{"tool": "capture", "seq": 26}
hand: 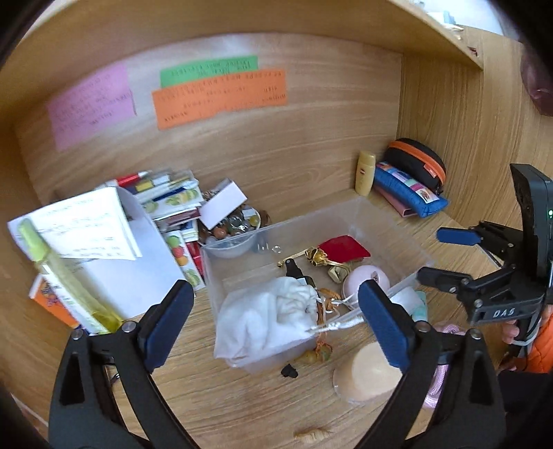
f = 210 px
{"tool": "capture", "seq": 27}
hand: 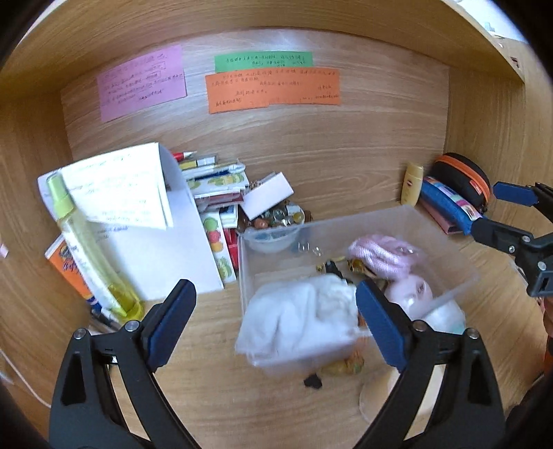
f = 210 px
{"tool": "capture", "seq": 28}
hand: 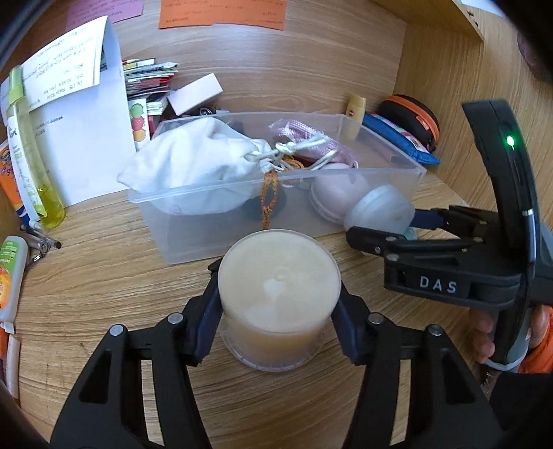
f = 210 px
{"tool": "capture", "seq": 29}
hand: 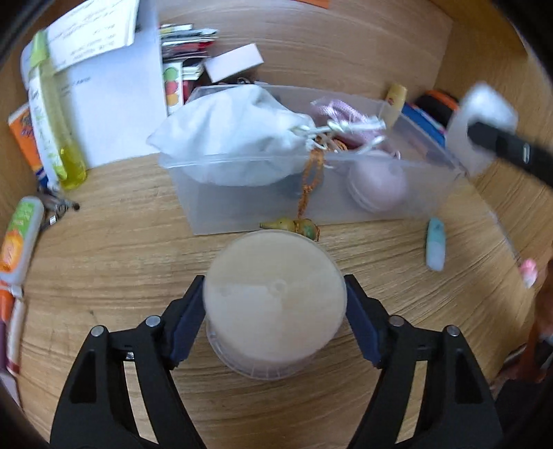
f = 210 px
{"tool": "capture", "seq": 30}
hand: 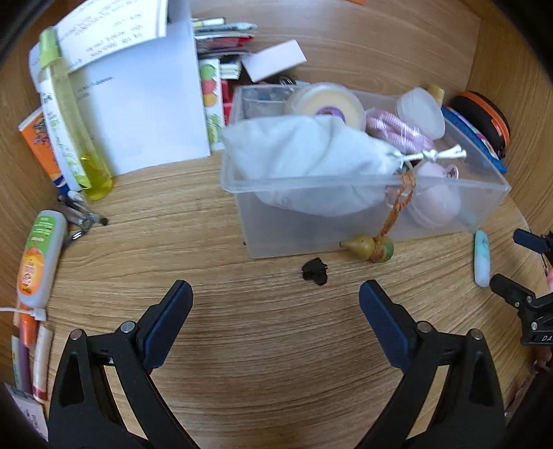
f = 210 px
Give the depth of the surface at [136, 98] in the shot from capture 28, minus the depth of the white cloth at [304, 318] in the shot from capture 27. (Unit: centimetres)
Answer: 3.8
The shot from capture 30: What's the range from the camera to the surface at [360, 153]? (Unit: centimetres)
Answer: 9.1
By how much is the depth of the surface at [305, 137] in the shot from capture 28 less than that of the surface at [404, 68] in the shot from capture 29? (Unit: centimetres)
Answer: 10.4
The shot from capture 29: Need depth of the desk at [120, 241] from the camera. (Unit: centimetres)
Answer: 14.5
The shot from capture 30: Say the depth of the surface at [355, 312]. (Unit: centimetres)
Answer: 12.6
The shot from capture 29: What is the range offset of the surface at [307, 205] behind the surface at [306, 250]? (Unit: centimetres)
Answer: 6.6
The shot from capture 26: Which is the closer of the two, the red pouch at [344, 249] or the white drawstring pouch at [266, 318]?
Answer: white drawstring pouch
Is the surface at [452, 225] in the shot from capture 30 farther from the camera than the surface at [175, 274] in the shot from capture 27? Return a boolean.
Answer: false
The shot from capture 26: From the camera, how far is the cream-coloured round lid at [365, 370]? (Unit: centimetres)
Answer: 14.1
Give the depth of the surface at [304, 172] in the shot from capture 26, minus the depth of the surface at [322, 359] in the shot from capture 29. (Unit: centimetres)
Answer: 30.0
